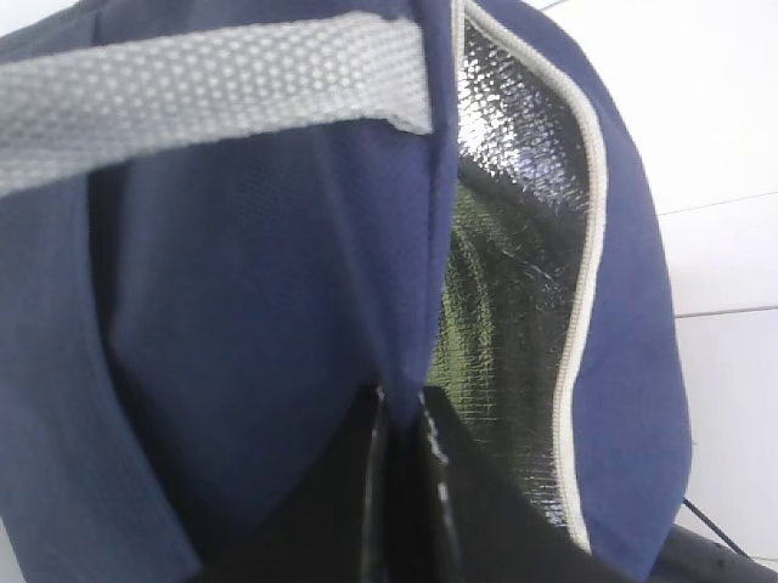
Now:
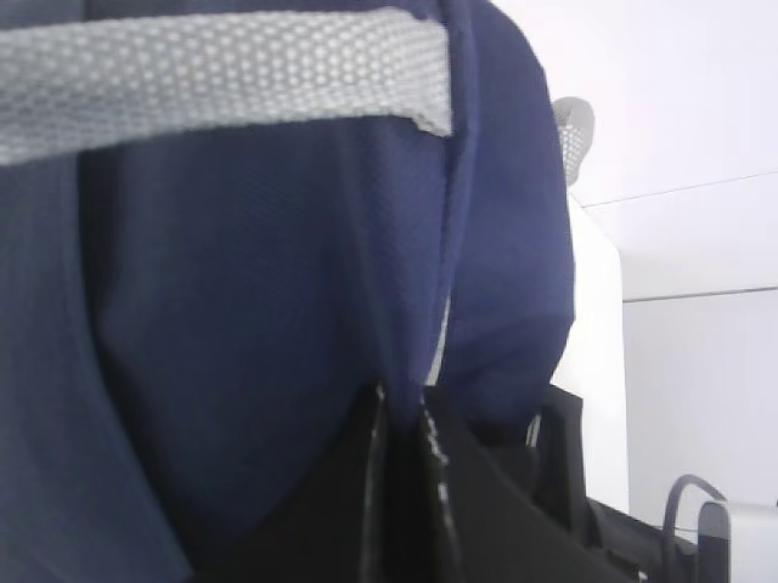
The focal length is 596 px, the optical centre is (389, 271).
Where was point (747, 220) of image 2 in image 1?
out of view
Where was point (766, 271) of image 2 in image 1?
out of view
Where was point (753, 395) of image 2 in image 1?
out of view
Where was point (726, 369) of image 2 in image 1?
out of view
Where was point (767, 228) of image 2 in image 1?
out of view
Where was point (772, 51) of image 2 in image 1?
out of view
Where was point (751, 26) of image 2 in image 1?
out of view
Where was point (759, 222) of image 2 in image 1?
out of view
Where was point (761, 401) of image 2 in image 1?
out of view
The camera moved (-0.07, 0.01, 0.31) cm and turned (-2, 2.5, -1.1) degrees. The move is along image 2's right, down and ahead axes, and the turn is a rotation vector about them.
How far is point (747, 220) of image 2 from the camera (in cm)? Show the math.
Same point in image 1: out of view, so can't triangulate
Depth ≈ 88.5 cm
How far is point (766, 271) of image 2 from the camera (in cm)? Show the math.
Same point in image 1: out of view, so can't triangulate
Depth ≈ 97.3 cm
